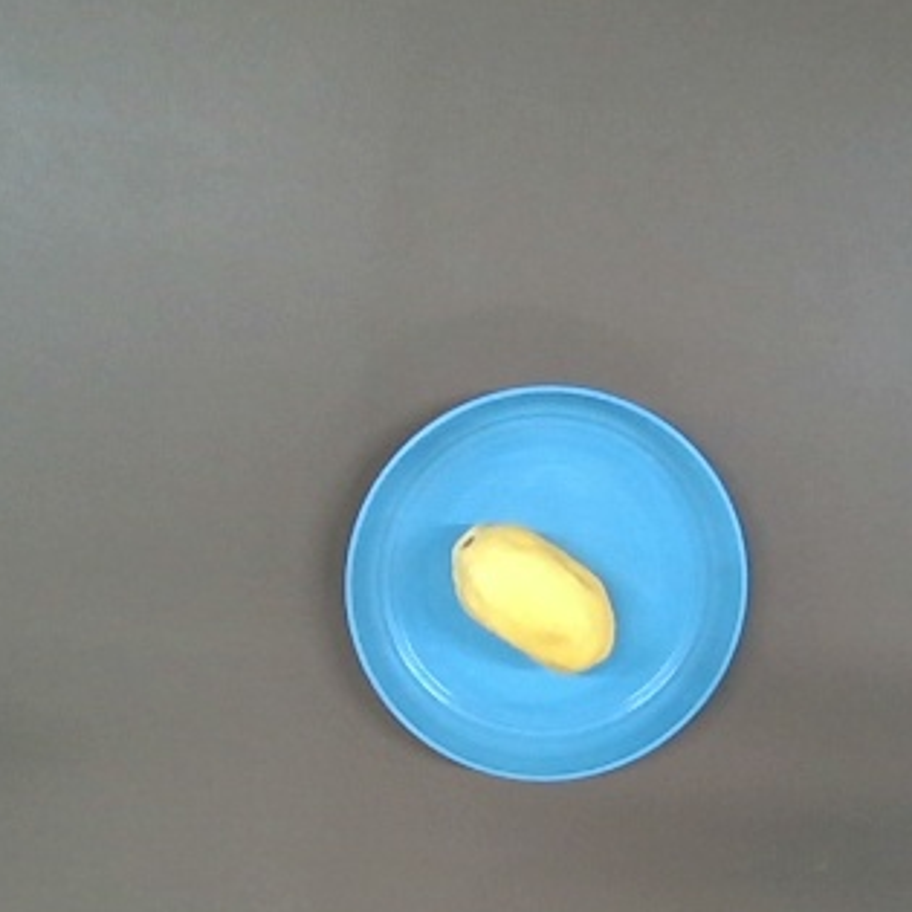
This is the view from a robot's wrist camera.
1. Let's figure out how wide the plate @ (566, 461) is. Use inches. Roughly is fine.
Around 8 inches, I'd say.
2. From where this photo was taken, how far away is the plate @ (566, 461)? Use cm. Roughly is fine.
56 centimeters from the camera.
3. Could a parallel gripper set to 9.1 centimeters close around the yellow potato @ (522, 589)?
Yes.
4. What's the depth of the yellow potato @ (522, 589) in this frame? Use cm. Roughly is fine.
It's roughly 52 centimeters from the lens.
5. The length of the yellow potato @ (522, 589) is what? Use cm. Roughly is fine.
It's 9 centimeters long.
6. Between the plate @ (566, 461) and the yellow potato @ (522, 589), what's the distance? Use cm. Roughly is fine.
That's roughly 8 centimeters.
